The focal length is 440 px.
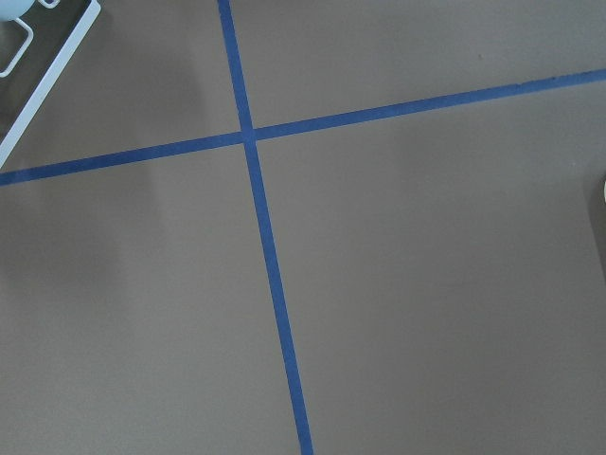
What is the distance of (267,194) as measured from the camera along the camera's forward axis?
1.225ft

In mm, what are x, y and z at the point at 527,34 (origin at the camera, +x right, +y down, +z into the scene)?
(199, -173, 389)

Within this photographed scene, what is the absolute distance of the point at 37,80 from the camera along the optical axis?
0.364m

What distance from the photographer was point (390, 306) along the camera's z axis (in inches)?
14.80

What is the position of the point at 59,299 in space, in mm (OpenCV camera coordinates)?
(-201, 57, 362)

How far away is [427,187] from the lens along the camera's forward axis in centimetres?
38.1

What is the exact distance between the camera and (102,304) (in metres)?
0.364

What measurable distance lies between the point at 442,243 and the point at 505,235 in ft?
0.183

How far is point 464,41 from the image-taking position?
0.386m

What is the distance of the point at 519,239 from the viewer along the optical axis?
0.383 metres

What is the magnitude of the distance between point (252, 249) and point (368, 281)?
102 mm

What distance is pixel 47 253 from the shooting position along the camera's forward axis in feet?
1.190

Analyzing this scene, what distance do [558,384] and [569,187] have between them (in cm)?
17.3

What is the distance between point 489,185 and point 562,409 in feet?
0.673

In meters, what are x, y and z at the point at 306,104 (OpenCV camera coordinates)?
(0.002, -0.107, 0.377)

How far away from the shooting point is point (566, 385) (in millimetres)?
383

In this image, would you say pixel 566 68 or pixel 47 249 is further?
pixel 566 68

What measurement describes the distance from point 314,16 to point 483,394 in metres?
0.356

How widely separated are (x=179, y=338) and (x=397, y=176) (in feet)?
0.752
